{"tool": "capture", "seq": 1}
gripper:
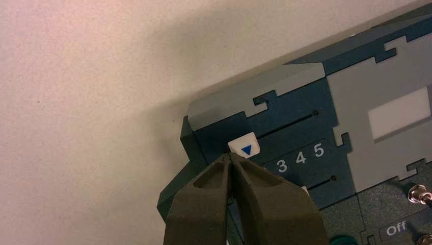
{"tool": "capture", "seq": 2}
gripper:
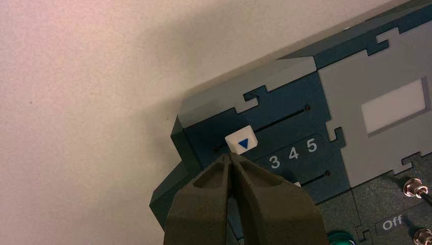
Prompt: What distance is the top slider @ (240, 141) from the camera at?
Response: approximately 15 cm

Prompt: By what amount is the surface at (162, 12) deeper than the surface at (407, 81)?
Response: approximately 5 cm

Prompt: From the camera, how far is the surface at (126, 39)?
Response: approximately 21 cm

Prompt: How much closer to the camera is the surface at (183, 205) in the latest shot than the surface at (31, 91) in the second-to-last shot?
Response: 14 cm

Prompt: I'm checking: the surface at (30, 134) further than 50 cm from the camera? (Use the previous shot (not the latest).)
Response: no

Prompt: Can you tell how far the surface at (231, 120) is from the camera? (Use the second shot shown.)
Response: approximately 15 cm

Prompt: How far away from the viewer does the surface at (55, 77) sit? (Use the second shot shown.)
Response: approximately 21 cm

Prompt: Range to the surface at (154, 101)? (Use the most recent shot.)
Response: approximately 23 cm

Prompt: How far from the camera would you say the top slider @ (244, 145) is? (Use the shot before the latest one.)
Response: approximately 15 cm

